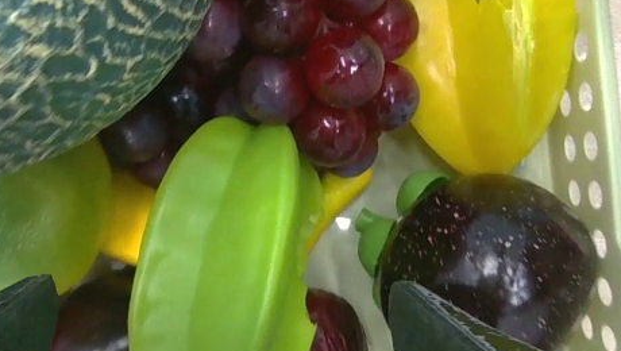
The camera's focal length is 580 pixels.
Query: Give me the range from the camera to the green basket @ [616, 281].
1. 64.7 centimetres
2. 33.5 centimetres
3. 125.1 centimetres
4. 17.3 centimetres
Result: 4
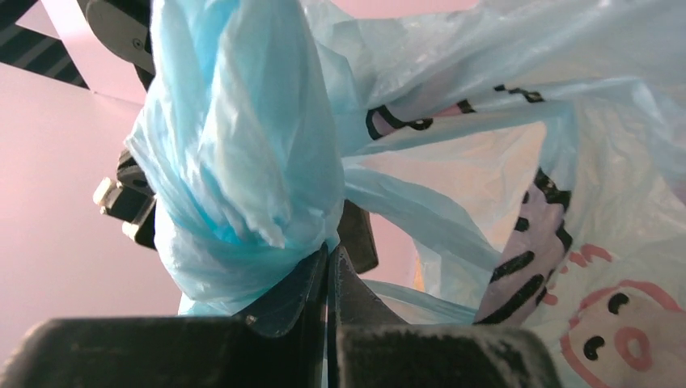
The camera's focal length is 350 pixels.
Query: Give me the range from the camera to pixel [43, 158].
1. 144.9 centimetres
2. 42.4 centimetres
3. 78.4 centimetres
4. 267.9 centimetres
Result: 3
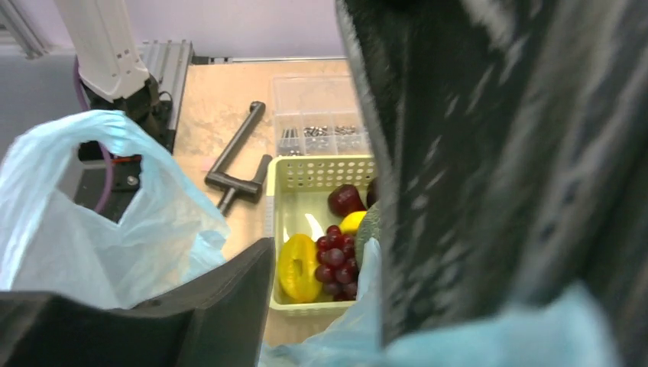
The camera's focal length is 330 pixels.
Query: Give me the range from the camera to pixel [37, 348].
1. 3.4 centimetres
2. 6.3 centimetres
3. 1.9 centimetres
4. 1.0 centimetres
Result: 1
